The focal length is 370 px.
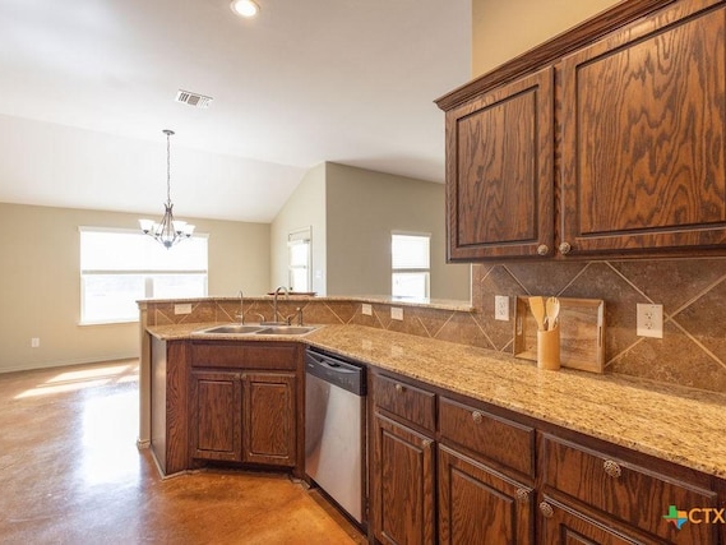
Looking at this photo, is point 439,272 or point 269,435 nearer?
point 269,435

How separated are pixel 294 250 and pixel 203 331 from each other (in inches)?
145

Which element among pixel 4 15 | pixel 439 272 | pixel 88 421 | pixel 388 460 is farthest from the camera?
pixel 439 272

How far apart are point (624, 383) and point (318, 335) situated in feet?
5.51

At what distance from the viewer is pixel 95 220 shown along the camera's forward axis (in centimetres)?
563

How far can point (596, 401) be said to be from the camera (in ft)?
3.86

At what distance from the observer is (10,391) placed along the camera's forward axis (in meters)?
4.31

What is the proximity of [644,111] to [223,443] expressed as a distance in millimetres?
2741

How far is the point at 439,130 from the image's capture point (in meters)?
3.95

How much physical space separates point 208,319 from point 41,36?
2.20 meters

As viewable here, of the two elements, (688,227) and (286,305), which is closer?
(688,227)

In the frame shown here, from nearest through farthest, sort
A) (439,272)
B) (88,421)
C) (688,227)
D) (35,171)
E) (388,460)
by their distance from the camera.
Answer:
(688,227) < (388,460) < (88,421) < (35,171) < (439,272)

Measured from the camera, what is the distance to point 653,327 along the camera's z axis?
137cm

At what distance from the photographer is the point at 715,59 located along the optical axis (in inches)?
39.9

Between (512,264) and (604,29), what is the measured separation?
100 centimetres

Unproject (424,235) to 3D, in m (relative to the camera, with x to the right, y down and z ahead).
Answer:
(1.01, -0.61, 6.04)

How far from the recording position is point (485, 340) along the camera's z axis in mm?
1951

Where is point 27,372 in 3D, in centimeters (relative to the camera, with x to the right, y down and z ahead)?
(-453, 134, 511)

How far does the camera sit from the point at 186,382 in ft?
8.07

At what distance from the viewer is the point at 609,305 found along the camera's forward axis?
4.91ft

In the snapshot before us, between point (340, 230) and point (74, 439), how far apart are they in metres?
3.50

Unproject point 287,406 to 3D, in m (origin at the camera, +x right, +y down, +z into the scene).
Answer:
(-0.47, 0.84, 2.33)

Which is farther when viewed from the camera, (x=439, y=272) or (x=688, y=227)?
(x=439, y=272)
